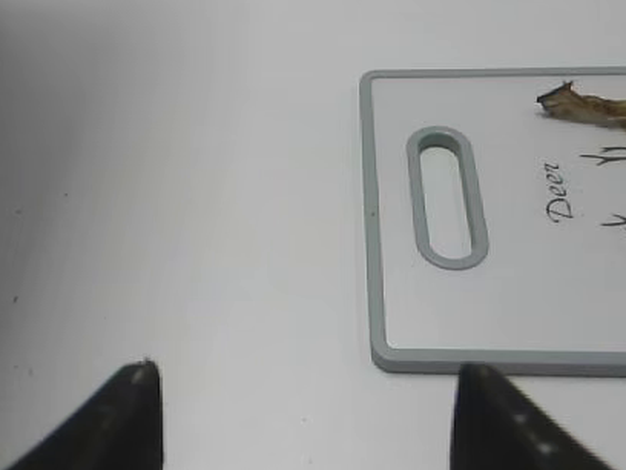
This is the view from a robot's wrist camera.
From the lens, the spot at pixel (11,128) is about 494 millimetres away.
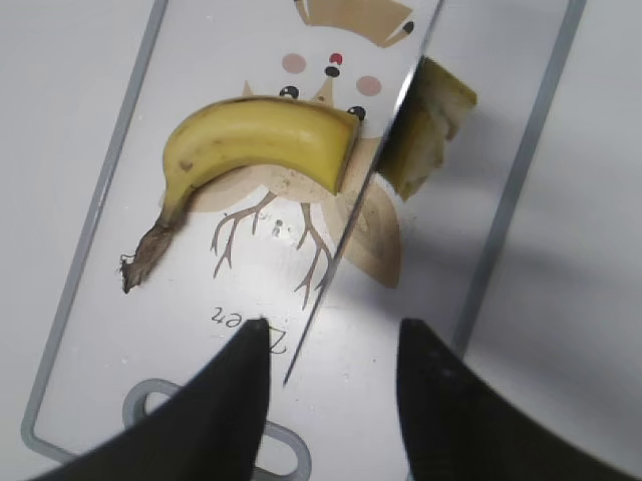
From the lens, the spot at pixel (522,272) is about 261 millimetres away.
